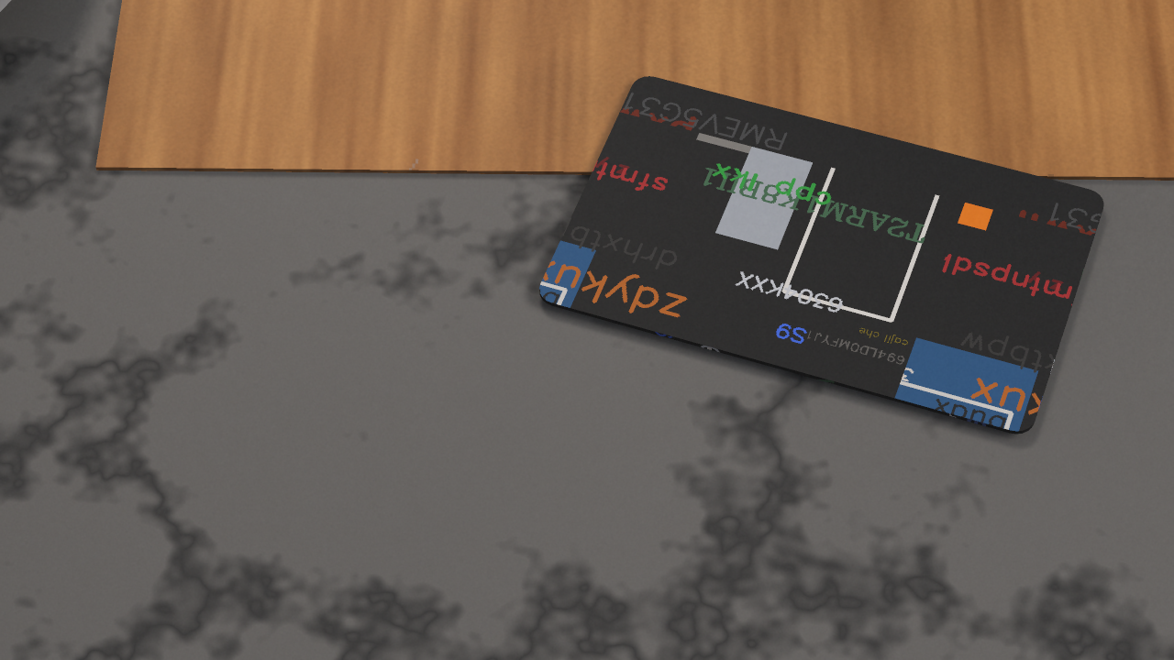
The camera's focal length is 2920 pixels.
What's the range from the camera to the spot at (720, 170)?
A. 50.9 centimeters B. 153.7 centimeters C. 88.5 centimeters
A
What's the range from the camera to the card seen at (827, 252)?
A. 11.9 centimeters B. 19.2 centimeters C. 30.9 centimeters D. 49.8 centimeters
D
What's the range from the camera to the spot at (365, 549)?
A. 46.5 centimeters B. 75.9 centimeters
A
